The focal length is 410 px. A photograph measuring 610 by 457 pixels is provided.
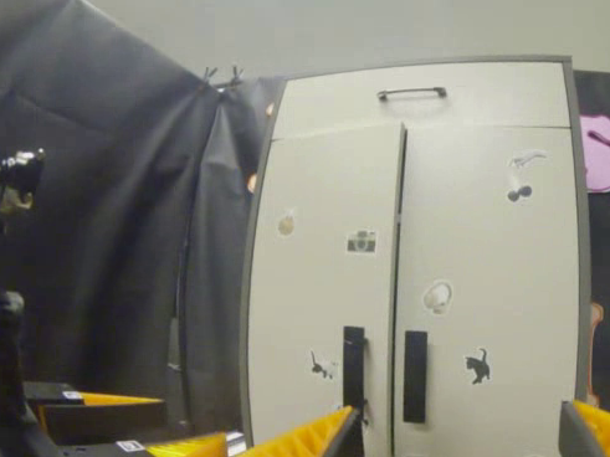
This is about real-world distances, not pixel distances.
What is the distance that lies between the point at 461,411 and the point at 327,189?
42.8 cm

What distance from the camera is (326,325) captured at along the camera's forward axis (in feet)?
1.872

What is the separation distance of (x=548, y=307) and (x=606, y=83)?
865mm

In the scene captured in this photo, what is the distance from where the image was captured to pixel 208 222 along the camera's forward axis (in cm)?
115.6

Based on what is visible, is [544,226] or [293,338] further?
[293,338]

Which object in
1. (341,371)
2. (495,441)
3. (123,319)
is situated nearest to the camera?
(495,441)

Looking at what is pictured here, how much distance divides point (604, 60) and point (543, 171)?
2709 millimetres

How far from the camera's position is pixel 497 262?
486mm

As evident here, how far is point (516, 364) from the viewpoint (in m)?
0.437

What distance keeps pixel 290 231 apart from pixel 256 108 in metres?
0.783

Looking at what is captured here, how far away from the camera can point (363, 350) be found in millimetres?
522

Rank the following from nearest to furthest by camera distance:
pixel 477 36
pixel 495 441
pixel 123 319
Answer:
pixel 495 441 < pixel 123 319 < pixel 477 36

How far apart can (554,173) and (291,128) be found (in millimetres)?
461

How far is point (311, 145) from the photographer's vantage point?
2.218ft

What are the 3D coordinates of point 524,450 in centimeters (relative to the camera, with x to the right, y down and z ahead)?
(26.6, 34.7, 39.7)

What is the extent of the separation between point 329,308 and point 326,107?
1.306 feet

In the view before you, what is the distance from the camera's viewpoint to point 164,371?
1.043 m

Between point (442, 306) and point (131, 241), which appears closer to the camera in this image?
point (442, 306)

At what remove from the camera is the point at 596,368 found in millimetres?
672

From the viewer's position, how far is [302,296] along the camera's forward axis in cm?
60.1

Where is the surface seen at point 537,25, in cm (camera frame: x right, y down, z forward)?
(135.4, -156.8, 195.9)

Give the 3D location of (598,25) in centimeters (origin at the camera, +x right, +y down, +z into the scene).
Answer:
(173.8, -161.0, 176.6)

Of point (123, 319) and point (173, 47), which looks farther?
point (173, 47)
